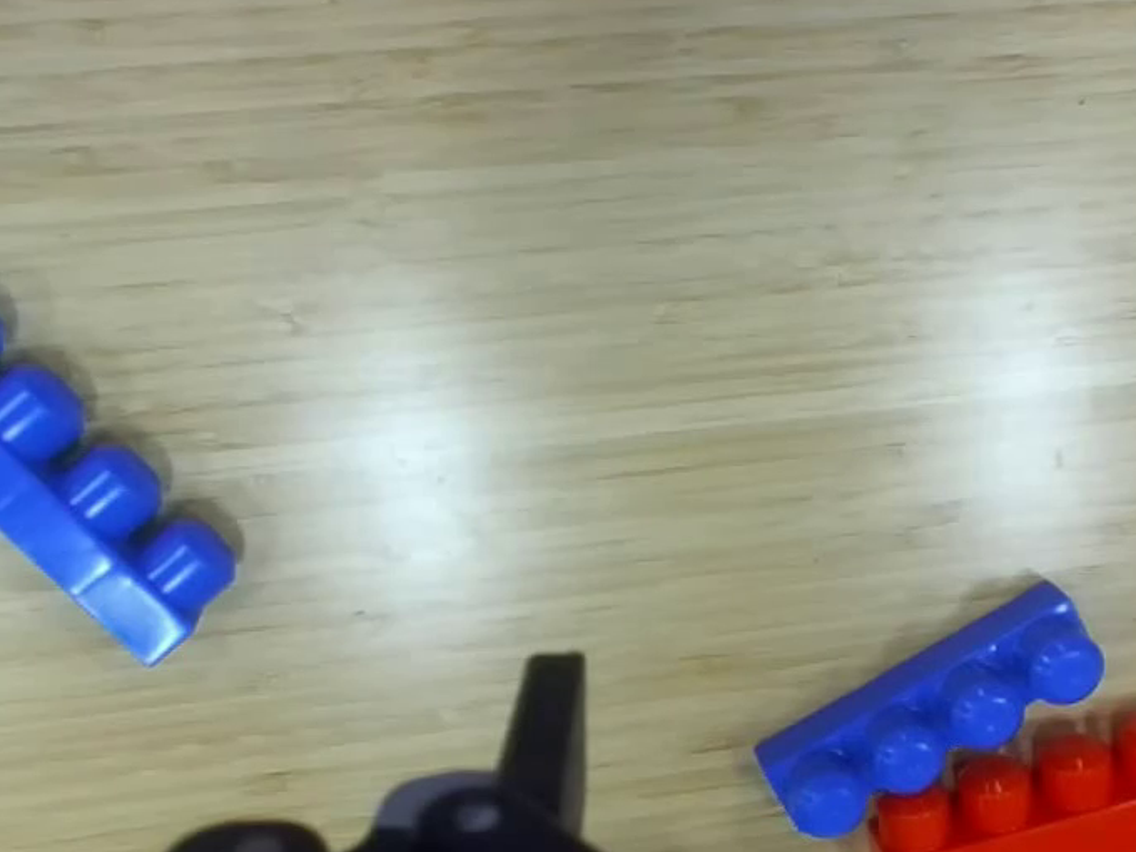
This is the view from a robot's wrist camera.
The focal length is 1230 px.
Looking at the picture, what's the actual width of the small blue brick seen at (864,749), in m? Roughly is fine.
0.04 m.
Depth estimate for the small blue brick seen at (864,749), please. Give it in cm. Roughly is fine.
43 cm.
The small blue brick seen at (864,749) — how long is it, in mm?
123 mm.
